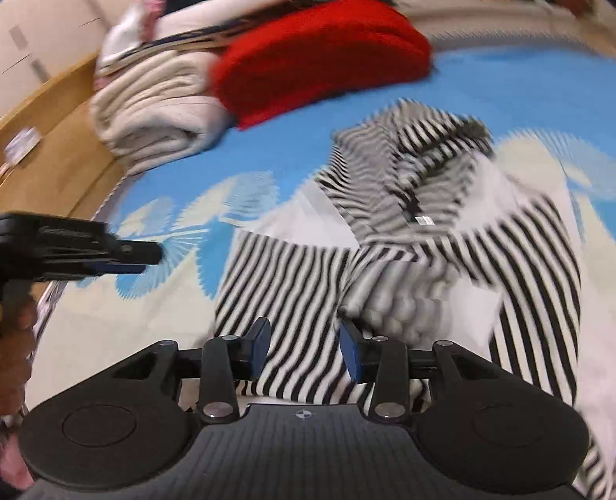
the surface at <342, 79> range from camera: 62.7 cm
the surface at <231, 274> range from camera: 37.6 cm
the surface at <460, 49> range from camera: 64.3 cm
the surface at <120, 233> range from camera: 69.5 cm
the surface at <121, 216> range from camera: 78.1 cm
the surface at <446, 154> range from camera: 34.2 cm
